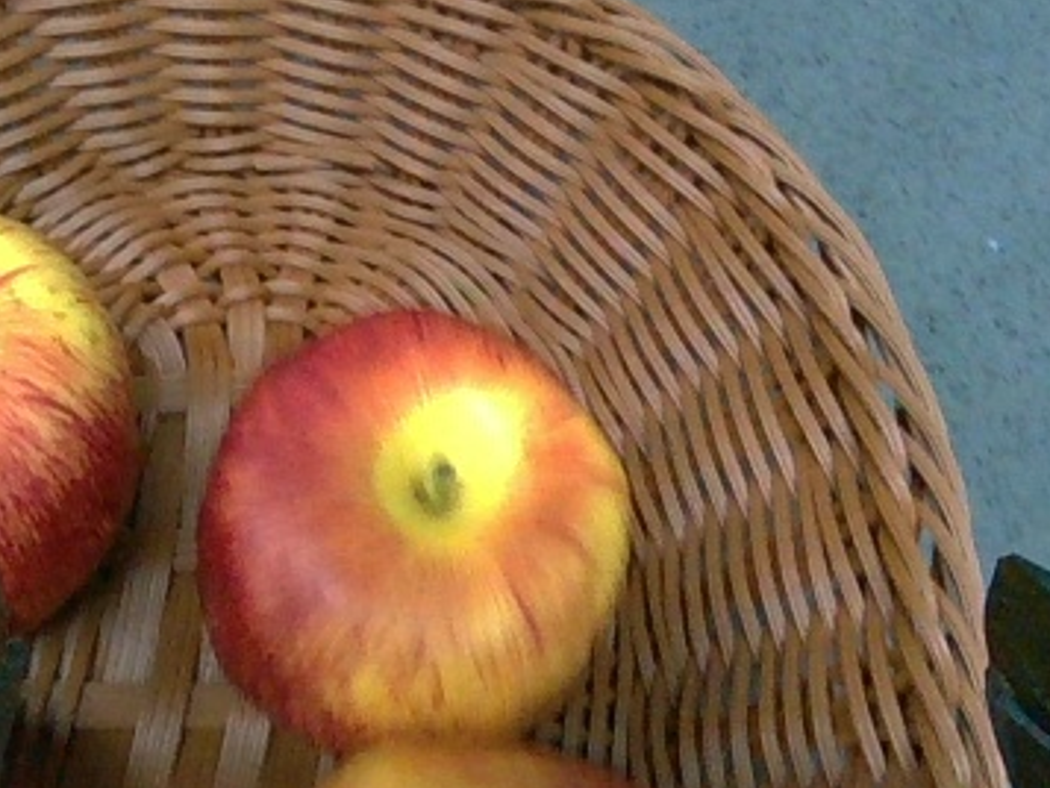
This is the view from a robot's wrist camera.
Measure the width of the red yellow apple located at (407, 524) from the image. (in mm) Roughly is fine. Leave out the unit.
66

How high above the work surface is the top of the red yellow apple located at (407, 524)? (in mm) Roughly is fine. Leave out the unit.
76

